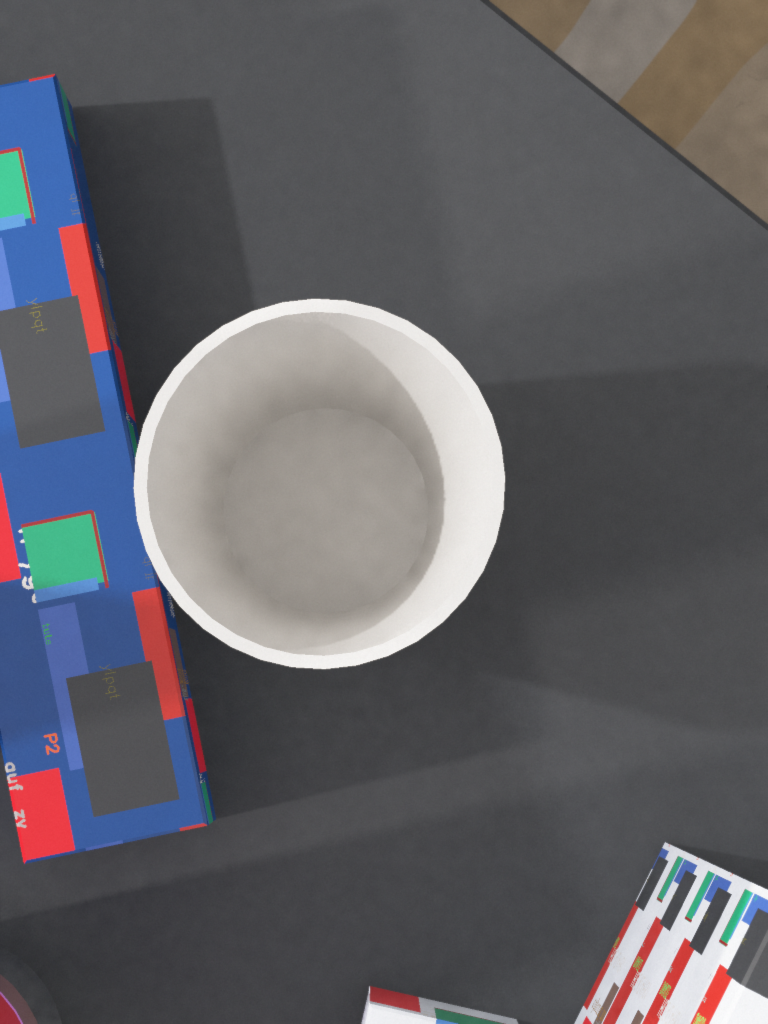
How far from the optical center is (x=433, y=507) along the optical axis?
0.709 metres

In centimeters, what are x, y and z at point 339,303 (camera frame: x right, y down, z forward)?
(-1.0, -4.8, 63.2)

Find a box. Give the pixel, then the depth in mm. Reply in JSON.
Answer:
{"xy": [77, 528], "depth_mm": 681}

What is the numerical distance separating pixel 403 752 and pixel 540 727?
37 millimetres

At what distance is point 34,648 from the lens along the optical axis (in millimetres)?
679

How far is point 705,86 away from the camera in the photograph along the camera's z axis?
1341 millimetres

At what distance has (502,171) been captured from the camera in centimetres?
72.7

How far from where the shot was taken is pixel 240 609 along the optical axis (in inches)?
26.14

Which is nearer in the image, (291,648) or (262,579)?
(291,648)

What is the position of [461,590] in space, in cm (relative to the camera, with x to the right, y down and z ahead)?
(1.8, 1.8, 62.7)

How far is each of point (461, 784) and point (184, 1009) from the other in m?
0.093

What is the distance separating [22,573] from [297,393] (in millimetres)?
85

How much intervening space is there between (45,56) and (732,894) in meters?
0.306

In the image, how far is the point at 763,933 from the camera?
1.672 feet

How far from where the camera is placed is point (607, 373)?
72.3cm

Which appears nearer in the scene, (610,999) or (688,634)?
(610,999)

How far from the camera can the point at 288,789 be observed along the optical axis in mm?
715
